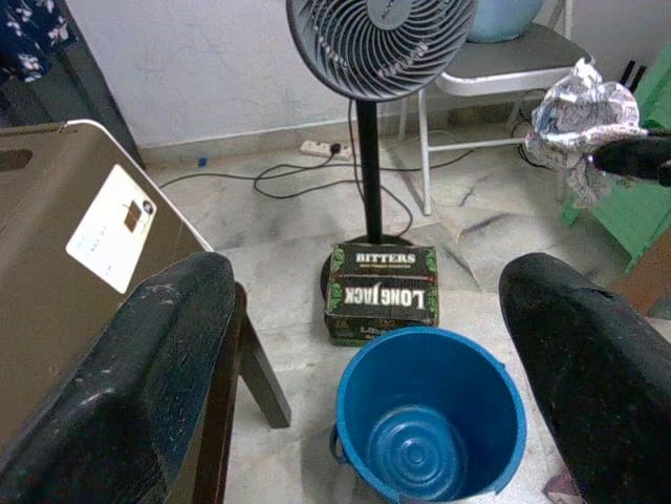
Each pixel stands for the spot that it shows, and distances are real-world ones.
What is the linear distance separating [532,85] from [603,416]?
109.7 cm

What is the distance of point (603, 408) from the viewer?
0.07m

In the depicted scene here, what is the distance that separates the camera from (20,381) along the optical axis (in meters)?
0.21

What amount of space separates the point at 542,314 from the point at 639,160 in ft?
0.77

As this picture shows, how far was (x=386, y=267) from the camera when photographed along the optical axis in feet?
2.97

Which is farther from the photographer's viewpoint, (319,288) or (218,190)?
(218,190)

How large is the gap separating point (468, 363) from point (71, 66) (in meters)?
1.19

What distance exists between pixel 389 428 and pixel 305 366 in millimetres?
221

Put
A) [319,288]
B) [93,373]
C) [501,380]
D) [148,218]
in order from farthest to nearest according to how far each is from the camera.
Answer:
1. [319,288]
2. [501,380]
3. [148,218]
4. [93,373]

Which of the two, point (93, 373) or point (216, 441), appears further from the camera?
point (216, 441)

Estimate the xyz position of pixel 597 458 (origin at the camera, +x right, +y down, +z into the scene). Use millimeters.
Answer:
(41, 32, 67)

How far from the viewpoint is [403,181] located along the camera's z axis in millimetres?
1319

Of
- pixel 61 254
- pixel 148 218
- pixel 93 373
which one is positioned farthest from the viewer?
pixel 148 218

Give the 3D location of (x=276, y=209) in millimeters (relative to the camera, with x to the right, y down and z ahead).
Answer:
(-187, -130, 1260)

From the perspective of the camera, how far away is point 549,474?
76.9 cm

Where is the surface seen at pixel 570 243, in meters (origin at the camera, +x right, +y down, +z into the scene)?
(0.614, -0.028, 1.125)

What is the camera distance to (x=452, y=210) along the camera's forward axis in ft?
4.02

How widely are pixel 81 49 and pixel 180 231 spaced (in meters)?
1.07

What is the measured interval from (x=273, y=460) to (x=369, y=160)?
60.6cm

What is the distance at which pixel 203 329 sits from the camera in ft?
0.27

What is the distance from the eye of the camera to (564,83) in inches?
12.26

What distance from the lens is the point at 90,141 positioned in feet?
1.02

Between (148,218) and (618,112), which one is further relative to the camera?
(148,218)
